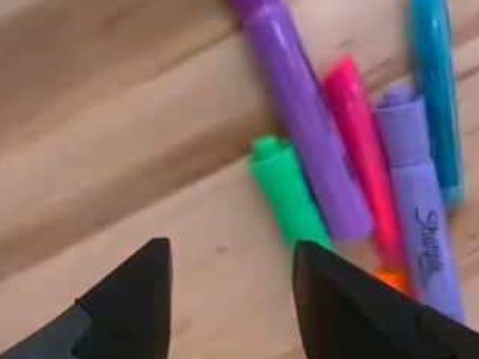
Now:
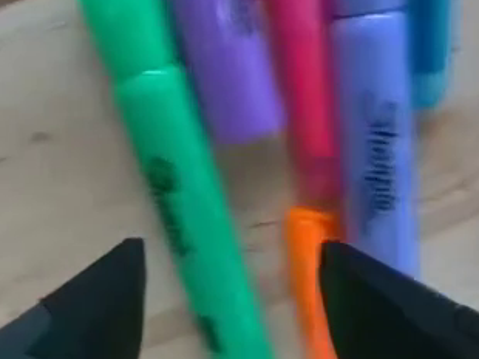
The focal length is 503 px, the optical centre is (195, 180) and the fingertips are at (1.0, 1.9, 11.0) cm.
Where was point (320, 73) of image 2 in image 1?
[386, 199]
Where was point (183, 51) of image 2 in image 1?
[314, 196]
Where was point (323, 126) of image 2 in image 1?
[391, 227]
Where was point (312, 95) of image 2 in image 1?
[383, 211]
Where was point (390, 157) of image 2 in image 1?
[435, 241]
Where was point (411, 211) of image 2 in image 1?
[452, 269]
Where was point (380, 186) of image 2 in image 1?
[432, 258]
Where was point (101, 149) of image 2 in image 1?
[259, 252]
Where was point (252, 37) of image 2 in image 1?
[354, 183]
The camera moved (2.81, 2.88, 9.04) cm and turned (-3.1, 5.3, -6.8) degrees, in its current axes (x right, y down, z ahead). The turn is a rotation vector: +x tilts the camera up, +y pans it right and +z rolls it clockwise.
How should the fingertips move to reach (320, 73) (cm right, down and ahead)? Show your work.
In image 1: (386, 199)
Lens distortion: small
Without the rotation = (386, 199) rotated by (3.1, -5.3, 6.8) degrees = (332, 191)
Parallax in y = 191 - 73 = 118 px
Pixels from centre = 191 - 180 = 11 px
Depth = (focal length * move down - pixels from centre * move ahead) / parallax = (503 * 2.88 - 11 * 9.04) / 118 = (1448.64 - 99.44) / 118 = 1349.2 / 118 = 11.4 cm
Right of the camera = (x - centre x) * depth / focal length = (320 - 195) * 11.4 / 503 = 2.8 cm
Down from the camera = (y - centre y) * depth / focal length = (73 - 180) * 11.4 / 503 = -2.4 cm
From the fingertips = (right, down, depth) - fingertips = (2.8, -2.4, 11.4) - (1.0, 1.9, 11.0) = (1.8, -4.3, 0.4) cm
Would closing now pinch that exact spot? no
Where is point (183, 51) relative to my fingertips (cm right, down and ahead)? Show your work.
In image 1: (314, 196)
Lens distortion: small
Without the rotation = (314, 196) rotated by (3.1, -5.3, 6.8) degrees = (265, 180)
Parallax in y = 180 - 51 = 129 px
Pixels from centre = 180 - 180 = 0 px
Depth = (focal length * move down - pixels from centre * move ahead) / parallax = (503 * 2.88 - 0 * 9.04) / 129 = (1448.64 - 0) / 129 = 1448.64 / 129 = 11.2 cm
Right of the camera = (x - centre x) * depth / focal length = (183 - 195) * 11.2 / 503 = -0.3 cm
Down from the camera = (y - centre y) * depth / focal length = (51 - 180) * 11.2 / 503 = -2.9 cm
From the fingertips = (right, down, depth) - fingertips = (-0.3, -2.9, 11.2) - (1.0, 1.9, 11.0) = (-1.3, -4.8, 0.2) cm
Would closing now pinch that exact spot? no
